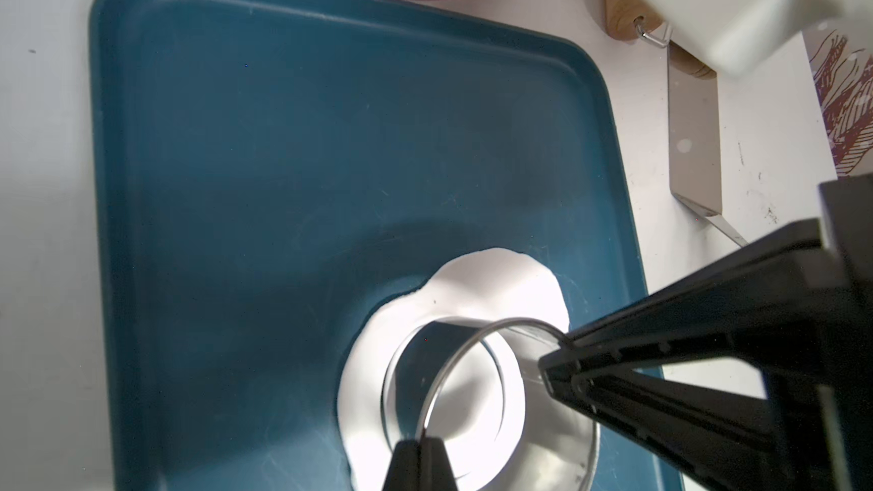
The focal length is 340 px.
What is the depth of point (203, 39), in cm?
14.0
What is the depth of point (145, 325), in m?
0.120
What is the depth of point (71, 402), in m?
0.114
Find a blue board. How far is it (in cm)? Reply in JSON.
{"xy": [335, 137], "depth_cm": 15.7}
